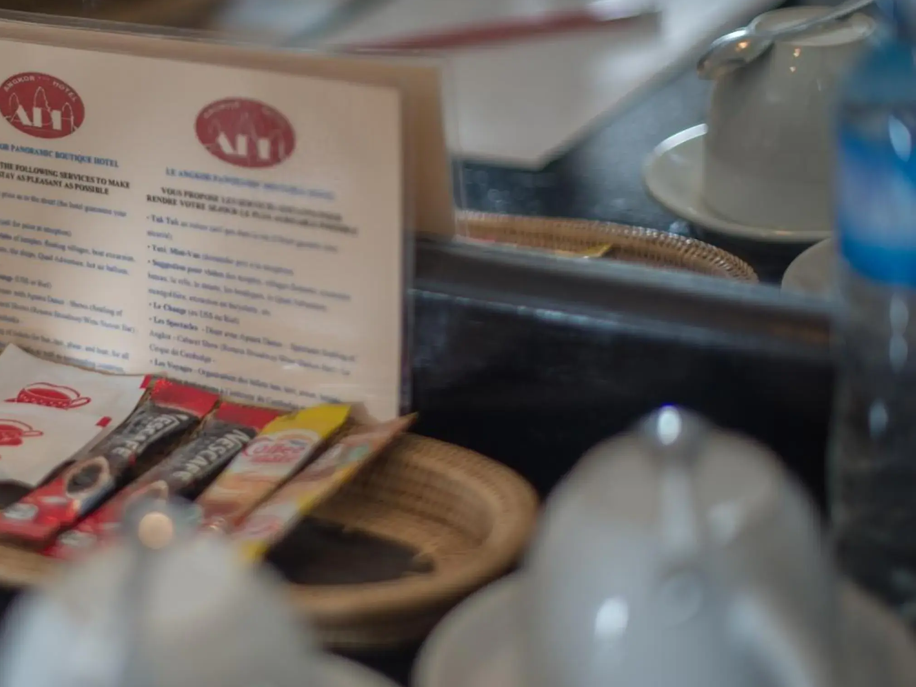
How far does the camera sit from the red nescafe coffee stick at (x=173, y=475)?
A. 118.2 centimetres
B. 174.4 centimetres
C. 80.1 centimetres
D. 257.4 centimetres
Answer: C. 80.1 centimetres
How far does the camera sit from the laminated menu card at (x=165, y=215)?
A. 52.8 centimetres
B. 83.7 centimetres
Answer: B. 83.7 centimetres
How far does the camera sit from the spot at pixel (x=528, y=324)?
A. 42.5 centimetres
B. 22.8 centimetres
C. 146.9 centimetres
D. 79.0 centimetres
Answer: D. 79.0 centimetres
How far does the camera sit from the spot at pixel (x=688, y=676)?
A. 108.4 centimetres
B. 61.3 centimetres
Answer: B. 61.3 centimetres
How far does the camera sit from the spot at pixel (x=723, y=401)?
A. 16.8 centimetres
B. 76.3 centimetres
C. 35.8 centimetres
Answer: B. 76.3 centimetres
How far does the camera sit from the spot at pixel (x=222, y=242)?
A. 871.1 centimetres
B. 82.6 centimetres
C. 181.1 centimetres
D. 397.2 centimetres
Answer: B. 82.6 centimetres
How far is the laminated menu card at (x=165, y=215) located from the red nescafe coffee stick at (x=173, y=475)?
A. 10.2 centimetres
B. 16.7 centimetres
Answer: A. 10.2 centimetres
